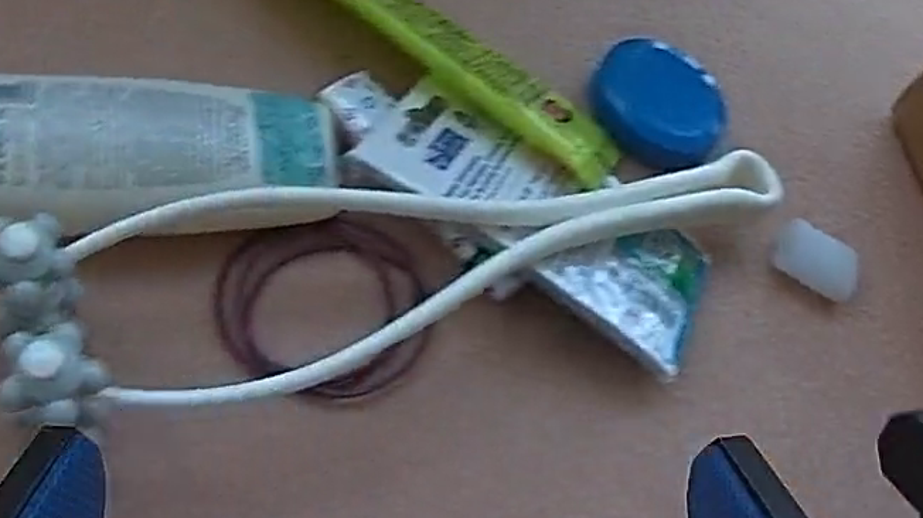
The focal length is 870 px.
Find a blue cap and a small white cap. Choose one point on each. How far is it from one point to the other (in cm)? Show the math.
Blue cap: at (656, 98), depth ≈ 28.3 cm
Small white cap: at (813, 258), depth ≈ 26.6 cm
Offset across the image ≈ 7.4 cm
Depth offset = 28.3 − 26.6 = 1.7 cm
Total distance = √(offset across the image² + depth offset²) = √(7.4² + 1.7²) = 7.6 cm
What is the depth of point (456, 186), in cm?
23.9
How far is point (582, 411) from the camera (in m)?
0.231
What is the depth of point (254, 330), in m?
0.223
